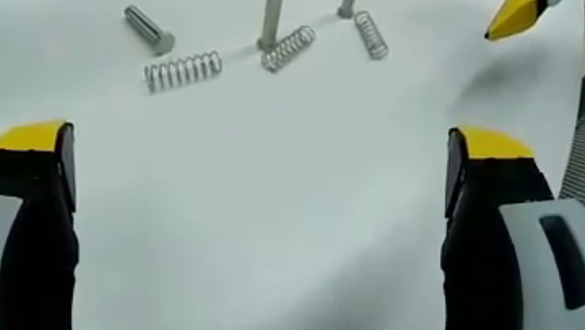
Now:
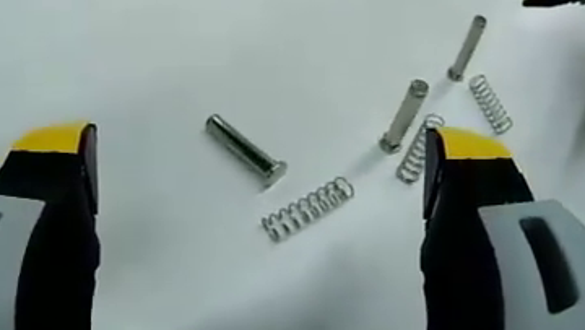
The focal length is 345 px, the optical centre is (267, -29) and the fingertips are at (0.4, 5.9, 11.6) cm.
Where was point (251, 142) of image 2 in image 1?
[151, 20]
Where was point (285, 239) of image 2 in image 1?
[160, 91]
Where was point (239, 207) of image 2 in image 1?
[133, 66]
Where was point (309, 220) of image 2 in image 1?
[182, 81]
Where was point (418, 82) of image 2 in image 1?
out of view
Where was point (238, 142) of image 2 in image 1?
[141, 20]
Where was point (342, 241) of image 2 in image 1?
[208, 101]
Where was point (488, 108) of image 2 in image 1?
[367, 35]
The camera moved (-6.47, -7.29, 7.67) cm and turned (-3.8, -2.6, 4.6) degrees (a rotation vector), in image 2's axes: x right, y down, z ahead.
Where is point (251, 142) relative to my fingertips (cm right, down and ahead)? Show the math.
Match in image 1: (151, 20)
Lens distortion: too large to triangulate
Estimated depth ≈ 18.7 cm
Right of the camera ≈ -1.0 cm
Down from the camera ≈ 10.1 cm
Offset = (right, down, depth) - fingertips = (-1.0, 10.1, 18.7) - (0.4, 5.9, 11.6) = (-1.4, 4.2, 7.1) cm
Between the fingers? no
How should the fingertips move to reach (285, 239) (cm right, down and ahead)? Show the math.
Match in image 1: (160, 91)
Lens distortion: too large to triangulate
Estimated depth ≈ 14.2 cm
Right of the camera ≈ 0.9 cm
Down from the camera ≈ 14.2 cm
Offset = (right, down, depth) - fingertips = (0.9, 14.2, 14.2) - (0.4, 5.9, 11.6) = (0.5, 8.3, 2.6) cm
Between the fingers? no
